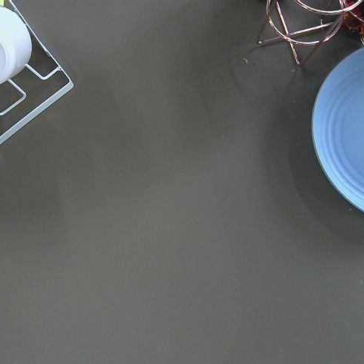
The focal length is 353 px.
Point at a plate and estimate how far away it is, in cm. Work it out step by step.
Position in the image: (362, 144)
Edge pixels: (352, 53), (352, 204)
Apparent size = 204 − 53 = 151 px
Physical size ≈ 18.1 cm
Depth = focal length × physical size / apparent size = 353 × 18.1 / 151 = 42.3 cm
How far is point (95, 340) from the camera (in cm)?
42.2
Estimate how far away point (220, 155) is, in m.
0.443
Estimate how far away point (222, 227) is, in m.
0.431
